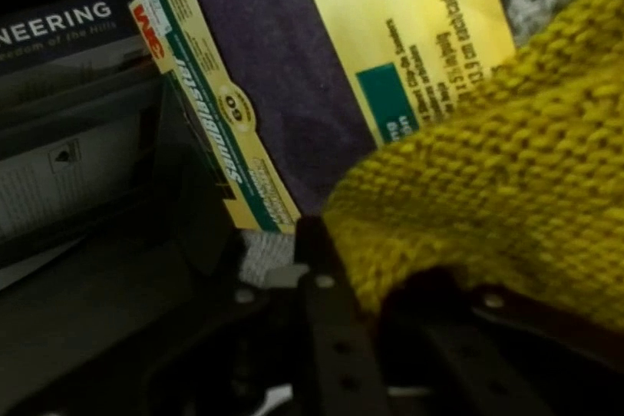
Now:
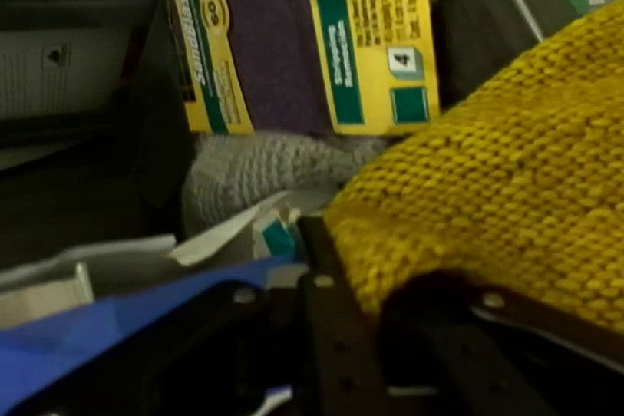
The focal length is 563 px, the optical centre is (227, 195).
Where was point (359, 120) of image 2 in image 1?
hidden
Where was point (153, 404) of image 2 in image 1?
on the gripper
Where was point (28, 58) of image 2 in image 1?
[37, 170]
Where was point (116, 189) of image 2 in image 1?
[159, 259]
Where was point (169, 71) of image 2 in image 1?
[192, 148]
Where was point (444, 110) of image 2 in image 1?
hidden
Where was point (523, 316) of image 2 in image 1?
on the gripper
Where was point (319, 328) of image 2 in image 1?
on the gripper
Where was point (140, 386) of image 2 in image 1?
on the gripper
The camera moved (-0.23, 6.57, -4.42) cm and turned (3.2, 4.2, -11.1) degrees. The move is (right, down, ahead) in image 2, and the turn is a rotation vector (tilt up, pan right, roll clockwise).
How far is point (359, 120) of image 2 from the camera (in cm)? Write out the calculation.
In image 1: hidden, so can't triangulate
Depth ≈ 22.5 cm
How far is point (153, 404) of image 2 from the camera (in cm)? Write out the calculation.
In image 1: it moves with the camera, so can't triangulate
Depth ≈ 9.2 cm
